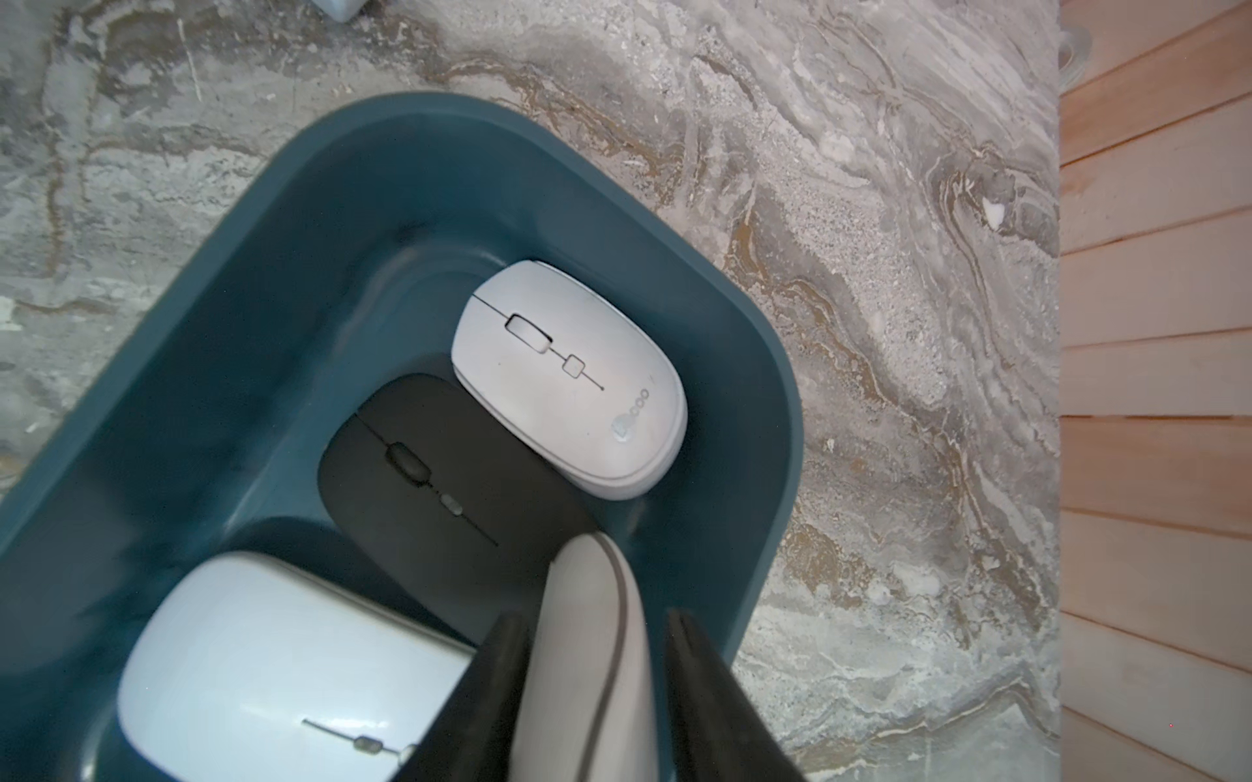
Question: How much distance separates the camera from the black mouse at x=439, y=487? No need to be exact. Reply in plain English.
Answer: 0.15 m or so.

Question: How much distance separates the camera from the white mouse at x=568, y=378? No need to be exact. Reply in plain English.
Answer: 0.16 m or so.

Question: How much distance separates the camera from the pale mouse at x=270, y=664? No need to be exact. Reply in plain English.
Answer: 0.13 m or so.

Question: the white mouse at x=568, y=378 how wide
No need to be exact. Reply in plain English.
Answer: About 0.06 m.

Question: Okay, and how long is the white mouse at x=568, y=378? No need to be exact. Reply in plain English.
Answer: It comes to about 0.10 m.

Question: Distance of the white mouse at x=568, y=378 relative to the pale mouse at x=270, y=664? No need to be exact. Reply in plain English.
Answer: Roughly 0.12 m in a straight line.

